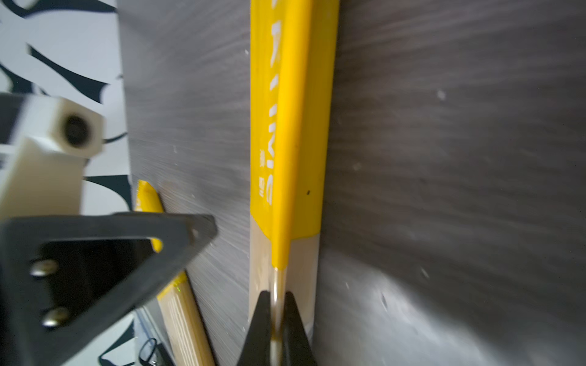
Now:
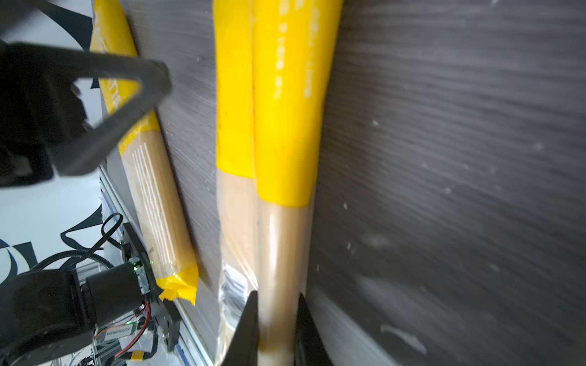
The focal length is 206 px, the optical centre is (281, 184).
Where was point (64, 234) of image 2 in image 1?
[101, 357]
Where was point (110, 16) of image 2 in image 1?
[148, 200]
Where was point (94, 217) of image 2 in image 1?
[127, 332]
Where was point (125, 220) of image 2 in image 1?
[157, 339]
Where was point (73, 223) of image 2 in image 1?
[108, 343]
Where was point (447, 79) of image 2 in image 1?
[341, 316]
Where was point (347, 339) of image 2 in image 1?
out of view
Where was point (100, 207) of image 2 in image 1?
[131, 321]
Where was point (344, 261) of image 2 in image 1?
out of view
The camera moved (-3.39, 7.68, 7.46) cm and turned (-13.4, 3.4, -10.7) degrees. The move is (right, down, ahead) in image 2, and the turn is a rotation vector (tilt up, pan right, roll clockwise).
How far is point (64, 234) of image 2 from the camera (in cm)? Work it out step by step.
In image 1: (101, 357)
Lens distortion: small, but non-square pixels can throw off triangulation
Depth ≈ 48.3 cm
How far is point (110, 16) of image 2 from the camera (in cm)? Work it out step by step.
In image 1: (148, 200)
Lens distortion: small, but non-square pixels can throw off triangulation
Depth ≈ 21.2 cm
